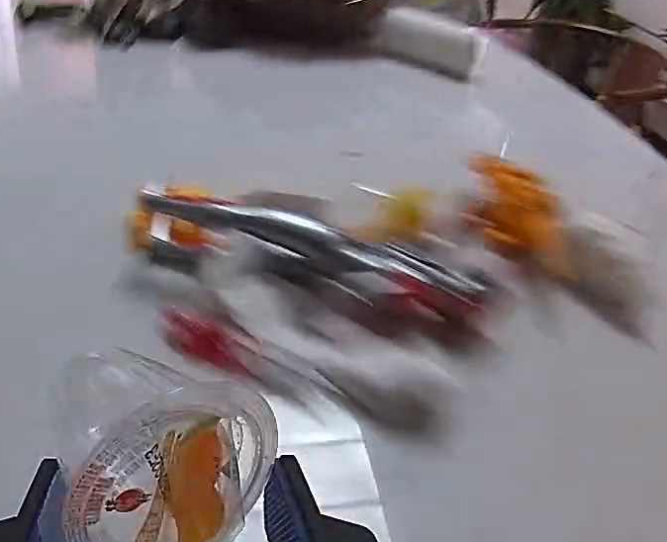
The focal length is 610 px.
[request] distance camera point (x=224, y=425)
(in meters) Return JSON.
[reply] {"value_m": 0.110}
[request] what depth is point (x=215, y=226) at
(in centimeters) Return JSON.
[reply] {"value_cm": 30.0}
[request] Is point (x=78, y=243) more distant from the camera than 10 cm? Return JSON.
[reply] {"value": true}
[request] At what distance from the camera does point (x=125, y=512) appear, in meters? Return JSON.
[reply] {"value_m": 0.104}
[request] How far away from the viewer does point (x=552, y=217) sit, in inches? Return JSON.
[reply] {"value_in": 14.4}
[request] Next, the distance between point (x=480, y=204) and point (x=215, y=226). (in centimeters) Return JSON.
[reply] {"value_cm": 18.5}
